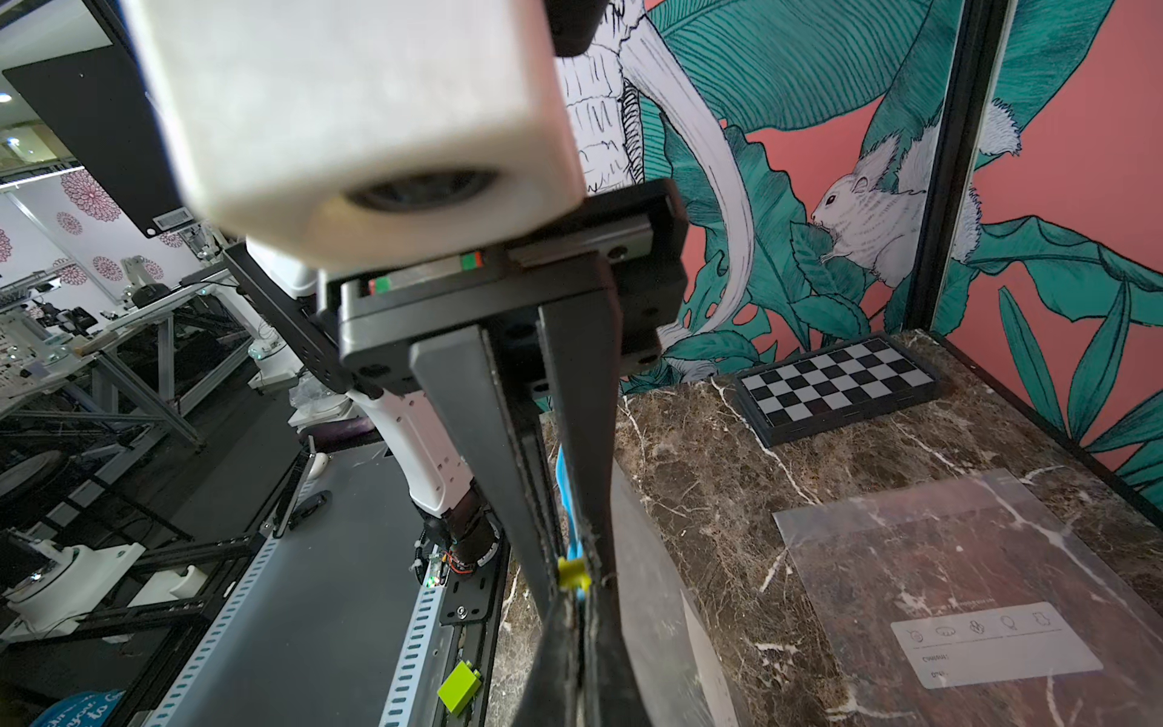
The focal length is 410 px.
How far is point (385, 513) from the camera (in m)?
0.719
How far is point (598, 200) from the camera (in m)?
0.113
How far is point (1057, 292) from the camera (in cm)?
48.8
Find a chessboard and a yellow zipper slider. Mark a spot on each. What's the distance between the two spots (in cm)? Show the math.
Chessboard: pixel (836, 377), depth: about 61.1 cm
Yellow zipper slider: pixel (571, 573), depth: about 9.5 cm
Difference across the image: about 39.5 cm
Depth difference = 61.1 - 9.5 = 51.6 cm
Total distance = sqrt(difference across the image^2 + depth difference^2) = sqrt(39.5^2 + 51.6^2) = 65.0 cm
